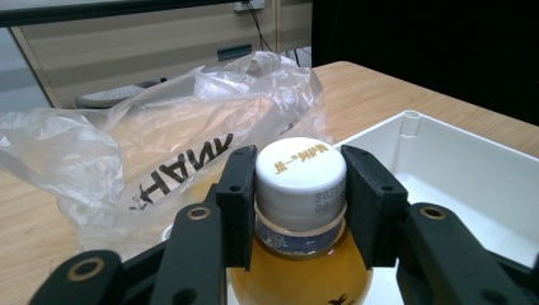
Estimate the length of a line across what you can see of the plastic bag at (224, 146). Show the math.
Real size ≈ 26.0 cm
Edge pixels: (46, 190), (324, 123)
Size in the image = √((324 - 46)² + (190 - 123)²) = 286 px
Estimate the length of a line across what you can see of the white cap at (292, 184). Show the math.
Real size ≈ 2.6 cm
Edge pixels: (256, 184), (345, 184)
Size in the image = 345 - 256 = 89 px
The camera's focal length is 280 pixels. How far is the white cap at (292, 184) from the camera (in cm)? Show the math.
Depth = focal length × real size / size in the image = 280 × 2.6 / 89 = 8.2 cm
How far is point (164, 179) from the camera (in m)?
0.241
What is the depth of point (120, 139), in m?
0.332
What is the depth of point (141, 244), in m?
0.225
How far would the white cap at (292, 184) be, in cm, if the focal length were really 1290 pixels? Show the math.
Depth = focal length × real size / size in the image = 1290 × 2.6 / 89 = 37.7 cm
